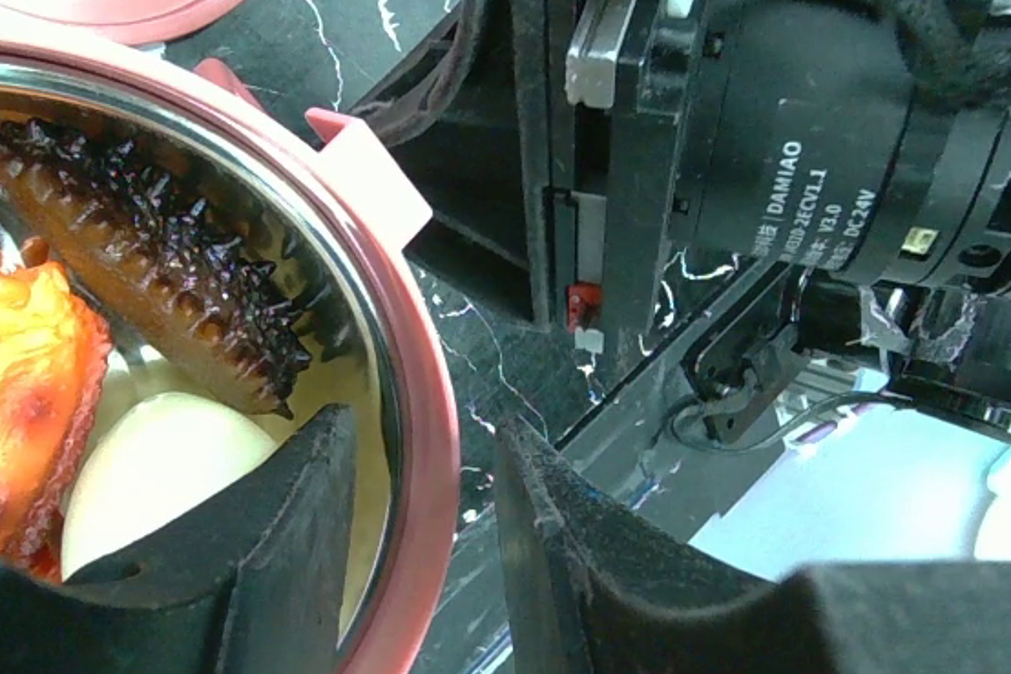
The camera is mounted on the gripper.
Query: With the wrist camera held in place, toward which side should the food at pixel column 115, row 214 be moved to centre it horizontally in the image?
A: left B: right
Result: B
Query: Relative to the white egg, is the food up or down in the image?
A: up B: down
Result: A
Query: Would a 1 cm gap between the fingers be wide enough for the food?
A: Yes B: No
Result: B
